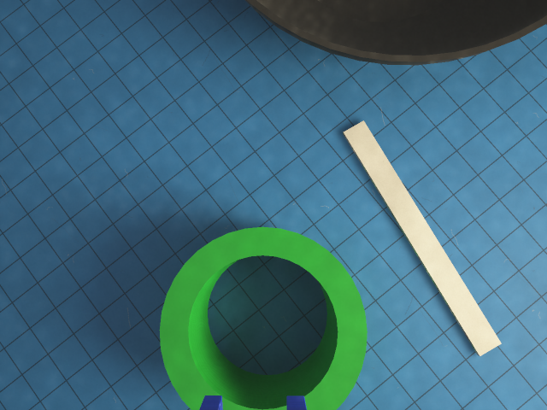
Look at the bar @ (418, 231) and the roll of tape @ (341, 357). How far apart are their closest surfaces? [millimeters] 48
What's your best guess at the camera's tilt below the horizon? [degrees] 84
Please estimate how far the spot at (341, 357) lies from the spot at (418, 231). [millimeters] 96
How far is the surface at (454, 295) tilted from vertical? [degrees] 90
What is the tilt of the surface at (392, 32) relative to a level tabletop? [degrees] 38
